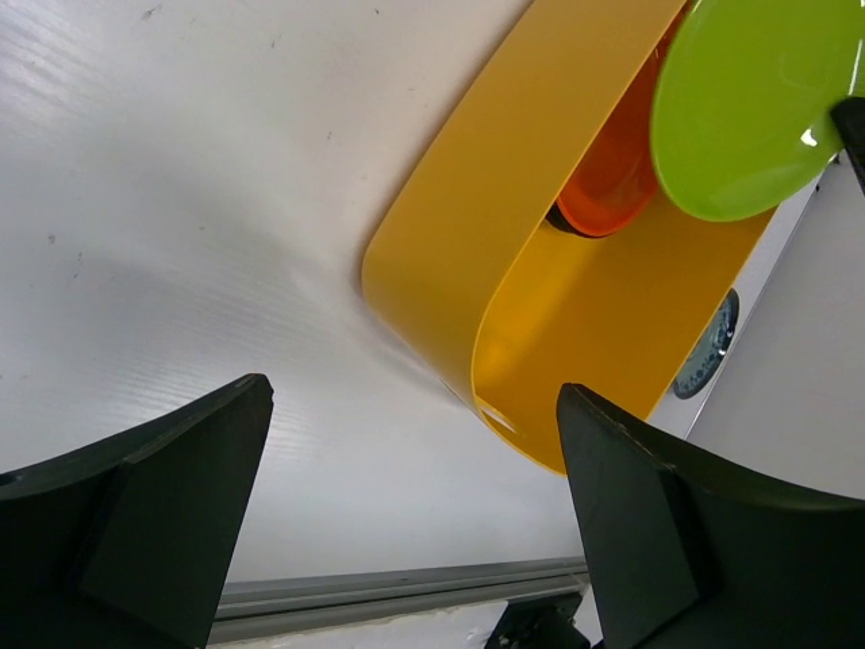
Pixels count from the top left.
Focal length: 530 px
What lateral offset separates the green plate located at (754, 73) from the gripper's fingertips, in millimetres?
Around 172mm to the right.
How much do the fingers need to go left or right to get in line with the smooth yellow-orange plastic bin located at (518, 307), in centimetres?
Something like 7.1cm to the right.
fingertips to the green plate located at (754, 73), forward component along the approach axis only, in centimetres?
19.6cm along the approach axis.
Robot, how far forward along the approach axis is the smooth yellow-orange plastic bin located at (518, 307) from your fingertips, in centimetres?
The smooth yellow-orange plastic bin located at (518, 307): 19.4cm.
